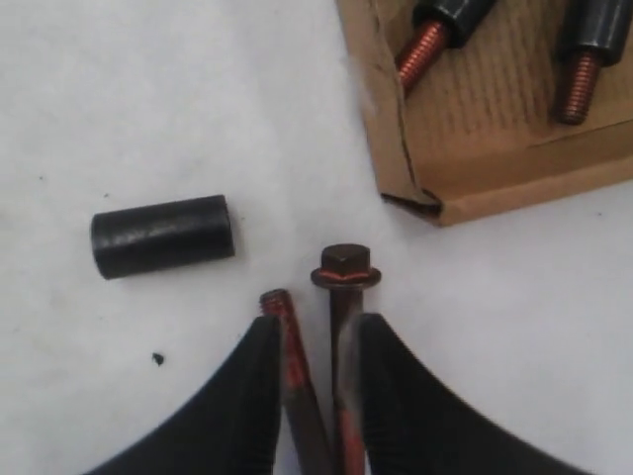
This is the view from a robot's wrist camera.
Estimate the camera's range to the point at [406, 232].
The camera sees the point at [406, 232] at a depth of 15.2 cm.

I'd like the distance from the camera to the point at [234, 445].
From where the picture was taken, the point at [234, 445] is about 6.6 cm away.

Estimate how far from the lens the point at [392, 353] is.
The point at [392, 353] has a depth from the camera of 9.5 cm.

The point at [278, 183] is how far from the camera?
From the viewpoint of this photo, the point at [278, 183] is 14.3 cm away.

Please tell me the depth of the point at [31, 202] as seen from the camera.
Seen from the camera, the point at [31, 202] lies at a depth of 13.0 cm.

